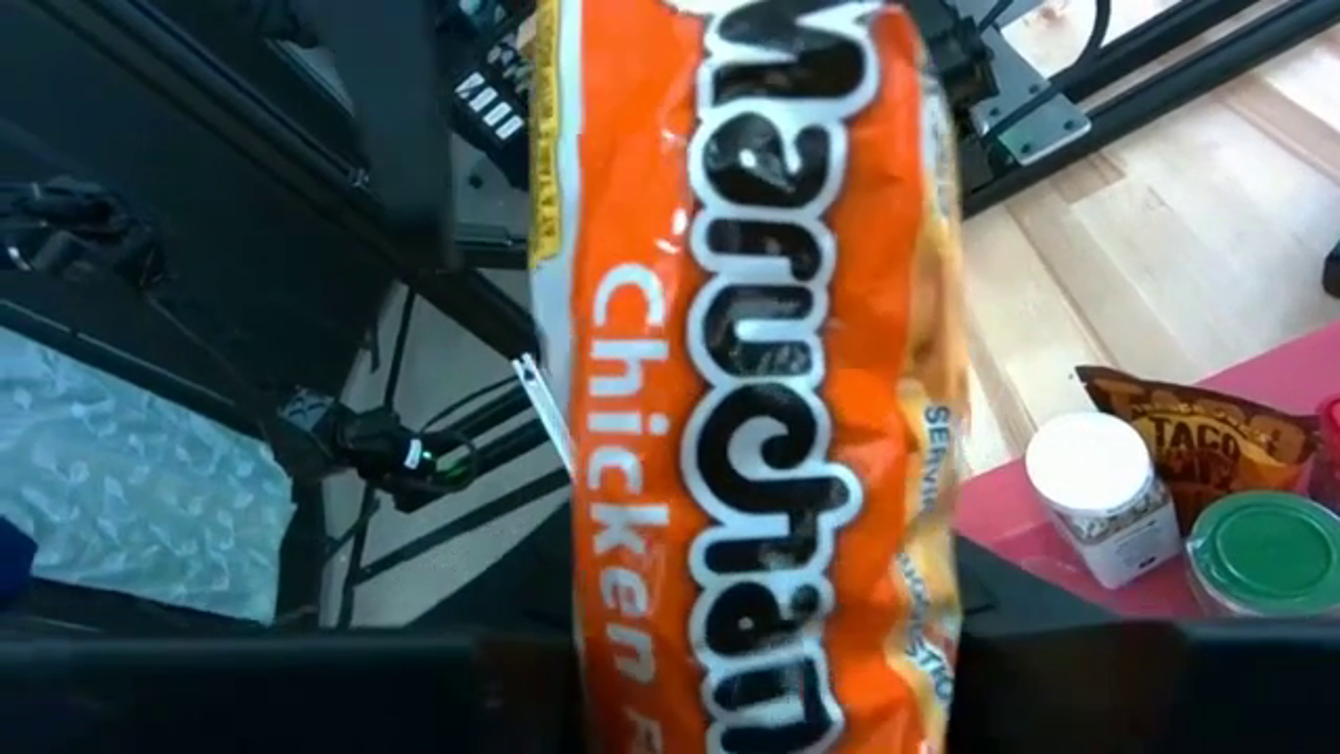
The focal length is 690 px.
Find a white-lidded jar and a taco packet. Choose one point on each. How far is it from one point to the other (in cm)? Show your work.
White-lidded jar: at (1100, 499), depth ≈ 27.3 cm
Taco packet: at (1173, 409), depth ≈ 28.1 cm
Offset across the image ≈ 5.1 cm
Depth offset = 28.1 − 27.3 = 0.8 cm
Straight-line distance = √(offset across the image² + depth offset²) = √(5.1² + 0.8²) = 5.2 cm
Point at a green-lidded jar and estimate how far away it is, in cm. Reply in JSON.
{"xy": [1257, 556], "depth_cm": 23.4}
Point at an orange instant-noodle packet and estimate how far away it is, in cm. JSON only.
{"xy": [765, 359], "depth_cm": 5.5}
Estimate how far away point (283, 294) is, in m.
2.911
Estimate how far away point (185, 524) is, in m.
2.051
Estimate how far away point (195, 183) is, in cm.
256.2
